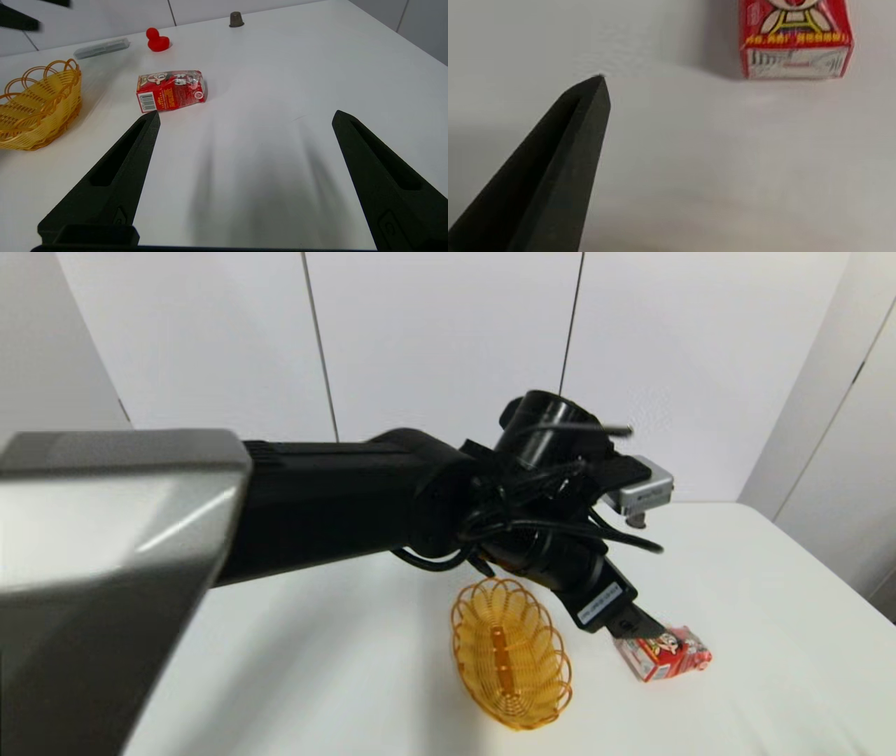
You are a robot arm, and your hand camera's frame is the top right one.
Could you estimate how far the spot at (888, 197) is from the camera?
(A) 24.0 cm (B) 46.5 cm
(A) 24.0 cm
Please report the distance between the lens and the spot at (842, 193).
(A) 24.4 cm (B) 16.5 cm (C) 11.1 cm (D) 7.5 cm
(A) 24.4 cm
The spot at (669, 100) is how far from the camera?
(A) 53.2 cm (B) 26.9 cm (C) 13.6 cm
(B) 26.9 cm
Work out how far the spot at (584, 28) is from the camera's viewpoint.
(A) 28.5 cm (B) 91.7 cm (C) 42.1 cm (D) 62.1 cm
(A) 28.5 cm
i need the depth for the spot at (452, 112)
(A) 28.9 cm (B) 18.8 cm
(A) 28.9 cm
